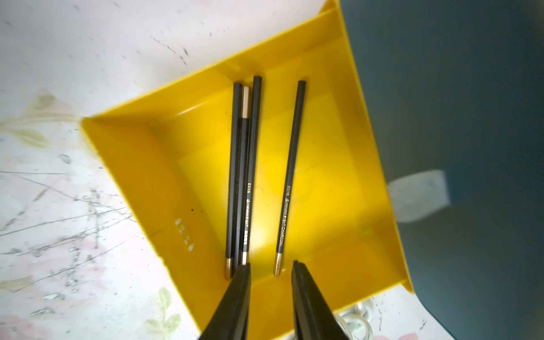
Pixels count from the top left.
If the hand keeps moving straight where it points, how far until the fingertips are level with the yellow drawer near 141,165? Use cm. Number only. 6
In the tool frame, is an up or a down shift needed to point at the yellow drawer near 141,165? up
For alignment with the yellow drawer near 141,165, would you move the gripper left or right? left
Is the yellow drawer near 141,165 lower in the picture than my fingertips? no
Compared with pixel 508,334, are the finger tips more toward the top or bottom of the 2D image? top
